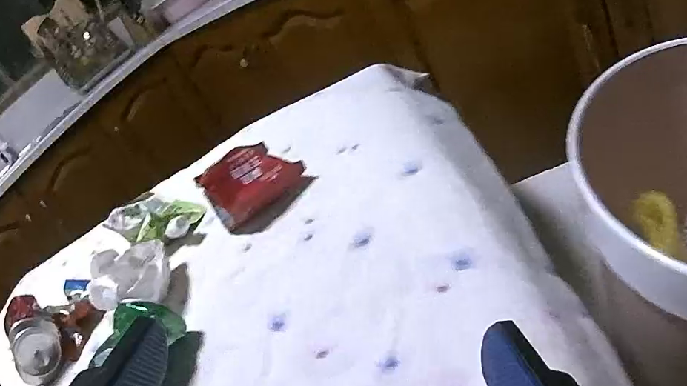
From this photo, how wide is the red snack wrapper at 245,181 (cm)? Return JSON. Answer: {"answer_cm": 6.8}
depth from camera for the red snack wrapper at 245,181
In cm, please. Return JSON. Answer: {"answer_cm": 37.0}
